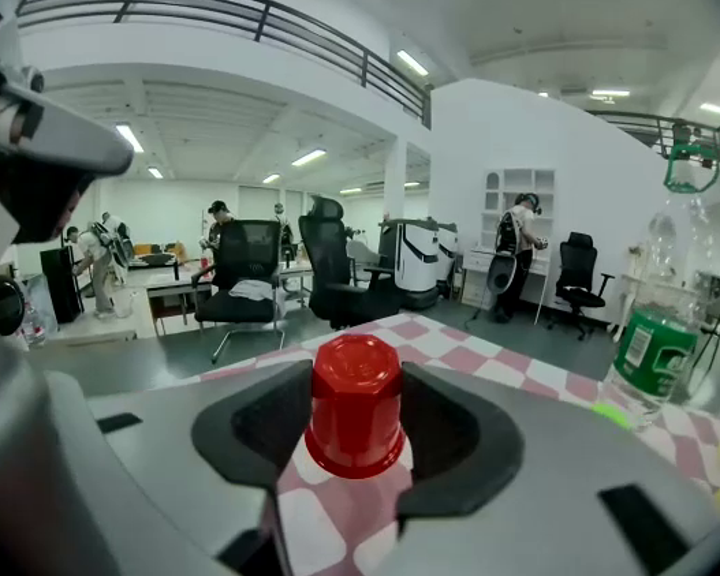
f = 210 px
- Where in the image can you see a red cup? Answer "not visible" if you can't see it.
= [355, 406]
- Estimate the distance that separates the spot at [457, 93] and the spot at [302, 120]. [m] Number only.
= 2.63
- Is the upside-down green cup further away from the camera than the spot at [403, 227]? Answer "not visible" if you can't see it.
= not visible
